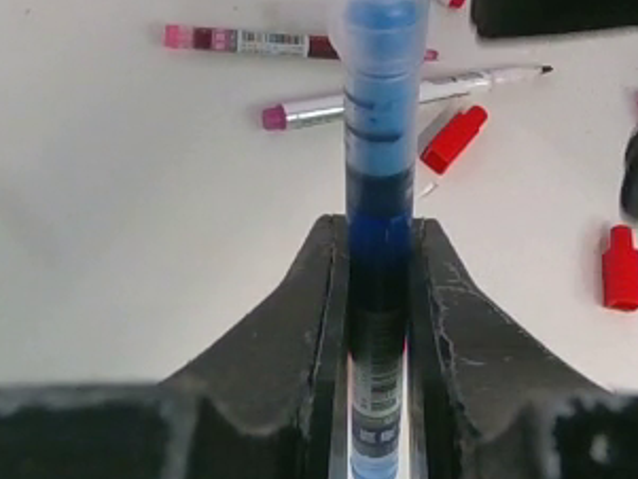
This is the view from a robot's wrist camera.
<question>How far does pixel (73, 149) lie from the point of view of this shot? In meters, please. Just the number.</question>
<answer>0.315</answer>
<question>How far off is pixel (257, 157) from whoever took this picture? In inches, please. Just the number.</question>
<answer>12.9</answer>
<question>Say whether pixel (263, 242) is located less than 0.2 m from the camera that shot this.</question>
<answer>No.</answer>
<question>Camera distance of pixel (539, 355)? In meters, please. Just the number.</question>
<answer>0.088</answer>
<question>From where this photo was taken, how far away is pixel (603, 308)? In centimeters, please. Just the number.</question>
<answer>33.0</answer>
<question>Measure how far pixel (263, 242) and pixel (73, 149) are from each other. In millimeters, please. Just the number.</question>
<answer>79</answer>
